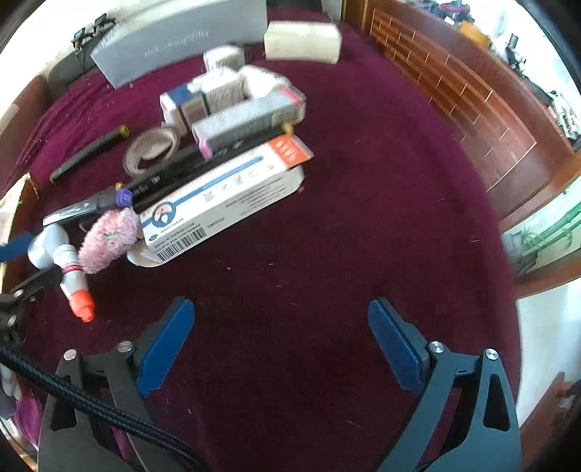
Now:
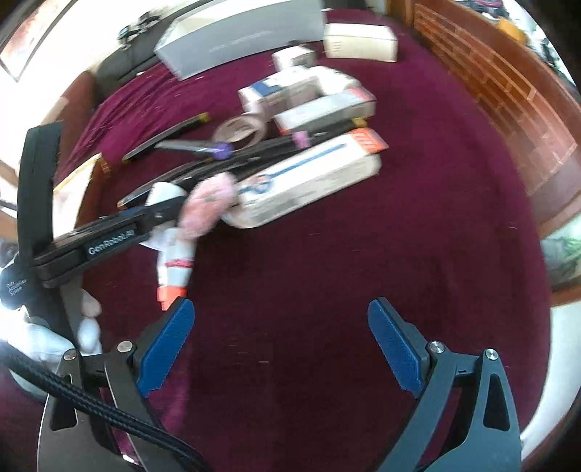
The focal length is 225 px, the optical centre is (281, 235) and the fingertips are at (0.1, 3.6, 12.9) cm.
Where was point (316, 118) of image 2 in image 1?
[236, 126]
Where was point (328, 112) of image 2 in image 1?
[250, 118]
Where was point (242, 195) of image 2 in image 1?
[144, 228]
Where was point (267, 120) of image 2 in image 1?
[186, 130]
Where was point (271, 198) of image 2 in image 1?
[174, 231]
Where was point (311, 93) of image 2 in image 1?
[237, 98]
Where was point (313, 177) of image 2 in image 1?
[220, 201]
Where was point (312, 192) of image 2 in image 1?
[223, 218]
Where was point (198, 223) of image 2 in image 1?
[94, 265]
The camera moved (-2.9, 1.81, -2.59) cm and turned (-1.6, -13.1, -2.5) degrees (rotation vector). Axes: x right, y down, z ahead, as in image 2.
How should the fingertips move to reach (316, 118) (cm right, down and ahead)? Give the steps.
In image 1: (236, 126)
Lens distortion: too large to triangulate
Depth ≈ 18.3 cm
Right of the camera ≈ 3.2 cm
Down from the camera ≈ -10.6 cm
Offset = (right, down, depth) − fingertips = (3.2, -10.6, 18.3) − (0.1, 3.6, 12.9) = (3.1, -14.2, 5.4) cm
Between the fingers? no
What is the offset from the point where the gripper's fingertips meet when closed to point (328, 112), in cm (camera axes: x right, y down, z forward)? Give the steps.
In image 1: (250, 118)
Lens distortion: too large to triangulate
Depth ≈ 18.2 cm
Right of the camera ≈ 4.4 cm
Down from the camera ≈ -11.4 cm
Offset = (right, down, depth) − fingertips = (4.4, -11.4, 18.2) − (0.1, 3.6, 12.9) = (4.3, -15.0, 5.3) cm
Between the fingers? no
